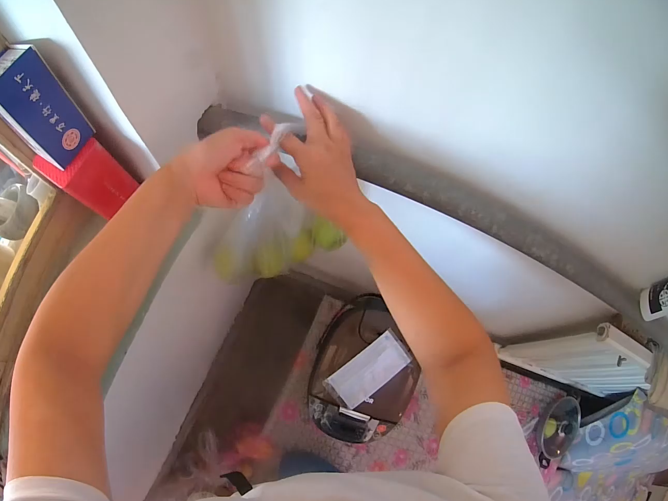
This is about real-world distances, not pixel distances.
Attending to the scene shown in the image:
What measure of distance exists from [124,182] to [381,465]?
0.999 meters

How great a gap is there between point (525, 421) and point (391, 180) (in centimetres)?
107.3

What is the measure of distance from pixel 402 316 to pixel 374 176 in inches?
6.93

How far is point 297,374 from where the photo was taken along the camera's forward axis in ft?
2.871

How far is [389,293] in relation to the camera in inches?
14.39

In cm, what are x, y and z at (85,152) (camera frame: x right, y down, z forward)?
(-29.0, -12.3, 28.1)

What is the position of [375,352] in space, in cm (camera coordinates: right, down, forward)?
(10.1, 23.4, 71.0)

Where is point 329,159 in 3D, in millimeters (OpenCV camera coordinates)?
(-3, -103, 353)

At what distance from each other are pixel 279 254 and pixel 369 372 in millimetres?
358

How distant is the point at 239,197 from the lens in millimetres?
329

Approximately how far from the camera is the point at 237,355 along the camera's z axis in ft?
4.025

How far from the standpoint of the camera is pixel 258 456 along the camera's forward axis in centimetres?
118.1

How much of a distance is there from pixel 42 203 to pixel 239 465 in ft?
4.334

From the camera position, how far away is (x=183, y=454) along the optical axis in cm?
109.3

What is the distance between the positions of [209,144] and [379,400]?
0.653m

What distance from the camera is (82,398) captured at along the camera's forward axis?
16.6 cm

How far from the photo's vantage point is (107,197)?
34.5cm

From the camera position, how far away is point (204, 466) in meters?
1.083
